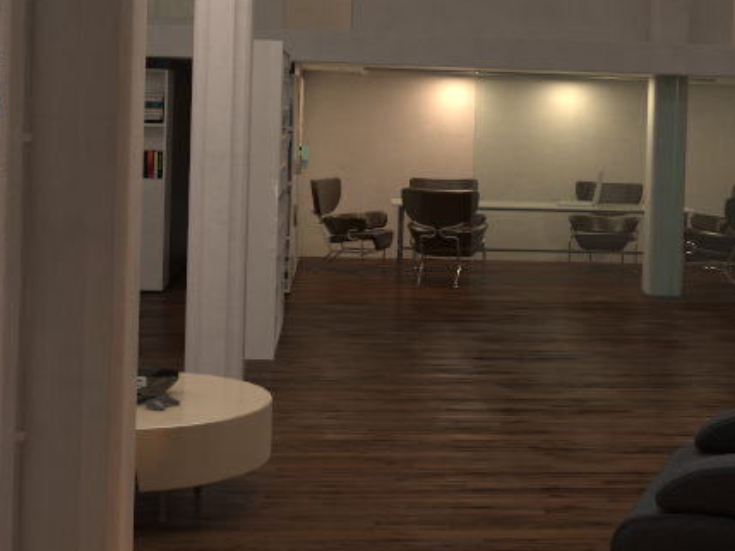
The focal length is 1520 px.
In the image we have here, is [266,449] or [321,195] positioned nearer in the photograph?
[266,449]

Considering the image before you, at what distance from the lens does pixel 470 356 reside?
529 inches

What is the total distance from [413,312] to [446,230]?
246cm

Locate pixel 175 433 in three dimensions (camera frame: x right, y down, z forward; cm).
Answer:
(-94, 78, 779)

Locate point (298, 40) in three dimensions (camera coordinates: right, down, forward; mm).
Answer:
(-750, -2571, 16597)

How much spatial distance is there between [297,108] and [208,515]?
10189 millimetres

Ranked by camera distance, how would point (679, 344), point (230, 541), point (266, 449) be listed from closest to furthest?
1. point (230, 541)
2. point (266, 449)
3. point (679, 344)

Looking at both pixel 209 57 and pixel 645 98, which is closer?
pixel 209 57

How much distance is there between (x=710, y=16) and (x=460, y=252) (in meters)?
4.21

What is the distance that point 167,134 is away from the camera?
17.2 metres

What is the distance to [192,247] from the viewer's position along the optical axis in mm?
11372

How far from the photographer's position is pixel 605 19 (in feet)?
59.3

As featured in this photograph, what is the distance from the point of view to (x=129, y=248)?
507cm

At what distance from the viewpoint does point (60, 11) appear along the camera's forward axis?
4.90m

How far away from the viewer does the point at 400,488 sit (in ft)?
29.1

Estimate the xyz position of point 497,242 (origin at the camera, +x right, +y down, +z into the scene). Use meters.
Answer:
(1.48, -0.38, 17.31)

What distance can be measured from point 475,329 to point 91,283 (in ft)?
33.7

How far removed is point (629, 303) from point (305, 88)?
6.45 metres

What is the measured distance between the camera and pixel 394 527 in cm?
807

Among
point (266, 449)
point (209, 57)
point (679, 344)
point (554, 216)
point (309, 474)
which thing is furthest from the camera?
point (554, 216)

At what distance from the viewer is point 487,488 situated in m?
8.89

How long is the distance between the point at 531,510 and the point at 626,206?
933cm

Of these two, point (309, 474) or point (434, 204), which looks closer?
point (309, 474)
